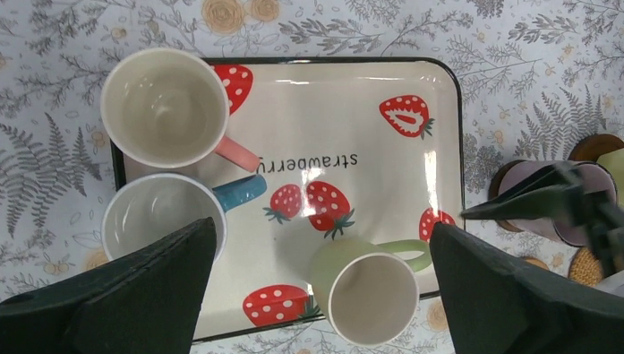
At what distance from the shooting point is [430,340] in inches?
17.82

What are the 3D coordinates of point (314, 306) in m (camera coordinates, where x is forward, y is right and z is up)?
(0.404, 0.003, -0.136)

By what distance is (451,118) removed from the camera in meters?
0.43

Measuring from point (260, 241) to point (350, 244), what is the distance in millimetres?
92

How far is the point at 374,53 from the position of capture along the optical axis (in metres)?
0.41

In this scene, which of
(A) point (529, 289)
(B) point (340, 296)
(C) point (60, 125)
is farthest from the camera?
(B) point (340, 296)

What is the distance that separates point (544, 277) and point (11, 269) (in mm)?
412

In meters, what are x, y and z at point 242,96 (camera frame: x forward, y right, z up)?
(0.379, -0.067, 0.078)

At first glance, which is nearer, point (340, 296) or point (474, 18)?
point (340, 296)

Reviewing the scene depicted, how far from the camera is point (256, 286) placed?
39.4cm

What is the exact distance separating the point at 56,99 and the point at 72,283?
1.061 ft

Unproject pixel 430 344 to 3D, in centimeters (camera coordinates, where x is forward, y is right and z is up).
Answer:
(45.3, 14.3, -20.2)

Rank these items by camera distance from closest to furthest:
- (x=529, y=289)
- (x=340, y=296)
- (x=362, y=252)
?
(x=529, y=289), (x=362, y=252), (x=340, y=296)

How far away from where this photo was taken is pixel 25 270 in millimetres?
347

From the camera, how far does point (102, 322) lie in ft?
0.24

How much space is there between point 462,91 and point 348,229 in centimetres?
20.9

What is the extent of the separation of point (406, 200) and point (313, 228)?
0.11m

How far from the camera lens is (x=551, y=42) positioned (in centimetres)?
47.1

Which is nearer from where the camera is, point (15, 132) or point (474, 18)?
point (15, 132)

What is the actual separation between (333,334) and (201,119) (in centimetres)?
26.6

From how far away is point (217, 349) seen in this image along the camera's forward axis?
1.285 feet

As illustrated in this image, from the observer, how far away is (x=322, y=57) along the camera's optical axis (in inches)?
15.05

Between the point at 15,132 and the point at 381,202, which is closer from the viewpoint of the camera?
the point at 15,132
